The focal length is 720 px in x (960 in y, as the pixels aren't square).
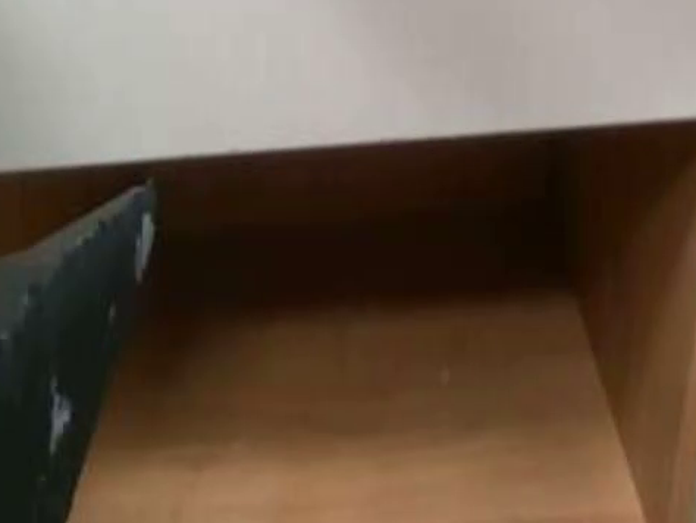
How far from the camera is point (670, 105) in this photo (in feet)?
0.893

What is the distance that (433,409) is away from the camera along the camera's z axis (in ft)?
1.573

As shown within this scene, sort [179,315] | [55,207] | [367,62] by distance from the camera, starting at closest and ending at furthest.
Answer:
[367,62] → [55,207] → [179,315]

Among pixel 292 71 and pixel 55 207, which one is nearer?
pixel 292 71

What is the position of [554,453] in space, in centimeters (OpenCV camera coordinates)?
(12.8, 8.9, 44.3)

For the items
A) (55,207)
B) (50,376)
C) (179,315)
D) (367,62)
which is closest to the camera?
(50,376)

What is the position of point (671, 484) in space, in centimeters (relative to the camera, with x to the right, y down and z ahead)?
(16.7, 8.6, 36.5)

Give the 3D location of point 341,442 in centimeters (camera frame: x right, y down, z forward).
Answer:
(-0.4, 8.8, 46.9)

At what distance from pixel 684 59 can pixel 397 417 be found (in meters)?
0.270

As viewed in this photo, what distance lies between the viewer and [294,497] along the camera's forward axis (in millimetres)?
446

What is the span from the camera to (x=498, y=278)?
22.02 inches

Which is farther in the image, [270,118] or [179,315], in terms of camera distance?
[179,315]

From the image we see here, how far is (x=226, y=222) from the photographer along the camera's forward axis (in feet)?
2.099

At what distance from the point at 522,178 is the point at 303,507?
298mm

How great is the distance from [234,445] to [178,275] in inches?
6.49

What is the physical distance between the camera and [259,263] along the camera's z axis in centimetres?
60.5

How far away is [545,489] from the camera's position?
428 millimetres

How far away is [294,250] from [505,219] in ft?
0.598

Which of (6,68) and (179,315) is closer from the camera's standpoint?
(6,68)

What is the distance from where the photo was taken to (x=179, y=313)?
0.571m

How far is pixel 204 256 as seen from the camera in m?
0.619

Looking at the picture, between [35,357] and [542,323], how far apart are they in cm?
46.5

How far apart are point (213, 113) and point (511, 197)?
1.286 ft
